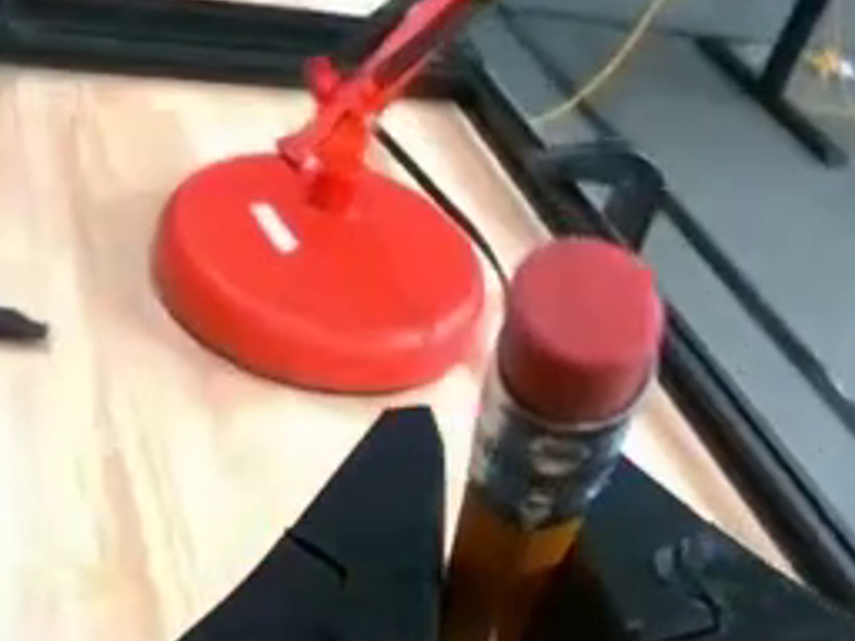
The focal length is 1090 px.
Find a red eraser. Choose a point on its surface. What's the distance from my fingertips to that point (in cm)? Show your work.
Where the fingertips would meet: at (463, 443), depth ≈ 10.9 cm
Red eraser: at (582, 325), depth ≈ 6.2 cm
Ahead = object depth − fingertip depth = 6.2 − 10.9 = -4.7 cm
Right of the fingertips ≈ 0.2 cm
Down from the fingertips ≈ -1.5 cm
Straight-line distance = √(ahead² + right² + down²) = √((-4.7)² + 0.2² + (-1.5)²) = 4.9 cm
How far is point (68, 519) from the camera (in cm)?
35.4
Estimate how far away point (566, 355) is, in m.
0.06
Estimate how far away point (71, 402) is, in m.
0.40
